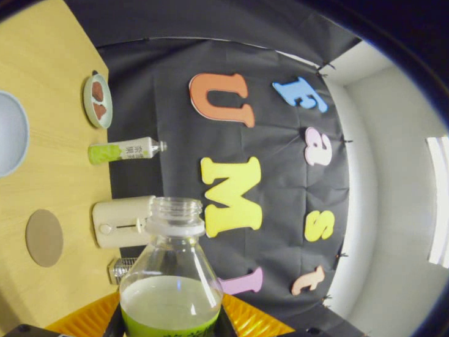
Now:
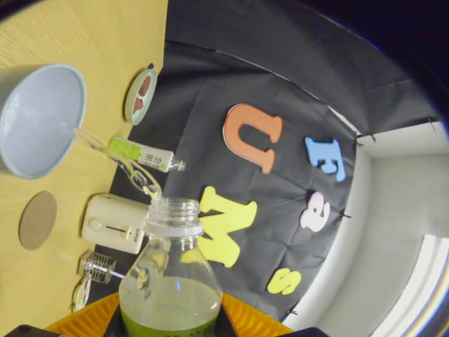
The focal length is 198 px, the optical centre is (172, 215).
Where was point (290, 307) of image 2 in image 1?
[337, 251]
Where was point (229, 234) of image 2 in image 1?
[243, 196]
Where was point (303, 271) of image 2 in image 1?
[333, 208]
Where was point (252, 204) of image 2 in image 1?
[253, 160]
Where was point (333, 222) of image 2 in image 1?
[338, 150]
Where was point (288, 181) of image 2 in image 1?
[276, 127]
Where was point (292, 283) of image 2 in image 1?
[328, 224]
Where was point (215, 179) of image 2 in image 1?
[206, 150]
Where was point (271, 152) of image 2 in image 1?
[247, 106]
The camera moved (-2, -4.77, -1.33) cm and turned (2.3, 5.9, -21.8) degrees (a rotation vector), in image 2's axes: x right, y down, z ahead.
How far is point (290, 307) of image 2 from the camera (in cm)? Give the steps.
Match in image 1: (337, 251)
Lens distortion: too large to triangulate
Depth ≈ 109.5 cm
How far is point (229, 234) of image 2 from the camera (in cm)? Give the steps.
Match in image 1: (243, 196)
Lens distortion: small
Corrected for the turn = (243, 196) rotated by (-2.3, -5.9, 21.8) degrees = (222, 227)
Shift in x = 222 - 229 = -7 px, too small to triangulate
Depth ≈ 87.3 cm
